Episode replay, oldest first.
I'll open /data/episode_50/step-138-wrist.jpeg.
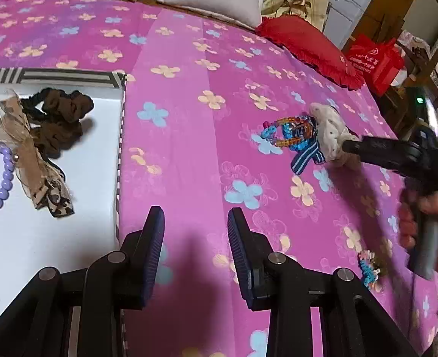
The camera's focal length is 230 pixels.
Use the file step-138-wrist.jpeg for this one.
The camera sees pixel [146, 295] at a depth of 7cm.
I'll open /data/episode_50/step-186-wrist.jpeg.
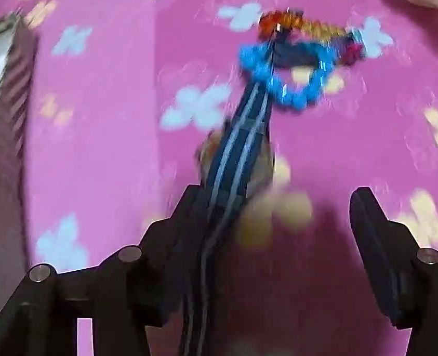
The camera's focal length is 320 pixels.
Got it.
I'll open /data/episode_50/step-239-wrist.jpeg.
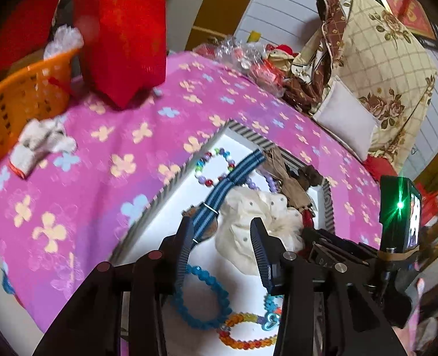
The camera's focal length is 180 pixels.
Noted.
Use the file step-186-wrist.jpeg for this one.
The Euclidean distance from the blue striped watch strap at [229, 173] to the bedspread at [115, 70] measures 12cm.
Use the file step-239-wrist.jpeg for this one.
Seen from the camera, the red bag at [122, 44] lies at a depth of 17cm.
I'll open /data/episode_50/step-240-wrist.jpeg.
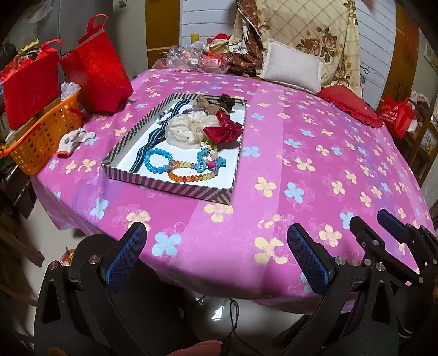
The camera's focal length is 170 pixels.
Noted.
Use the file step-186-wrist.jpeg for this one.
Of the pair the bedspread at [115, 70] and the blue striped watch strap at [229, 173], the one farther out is the bedspread.
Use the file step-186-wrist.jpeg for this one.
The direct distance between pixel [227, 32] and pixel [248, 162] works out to 12cm.
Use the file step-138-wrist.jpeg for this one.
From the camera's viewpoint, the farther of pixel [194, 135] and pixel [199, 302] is pixel [194, 135].
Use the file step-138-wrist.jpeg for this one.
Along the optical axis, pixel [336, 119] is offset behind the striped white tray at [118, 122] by 10cm.
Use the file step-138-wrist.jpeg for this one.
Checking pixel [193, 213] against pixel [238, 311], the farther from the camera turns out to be pixel [193, 213].
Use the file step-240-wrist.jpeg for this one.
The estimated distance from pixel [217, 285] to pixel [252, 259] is 5cm.
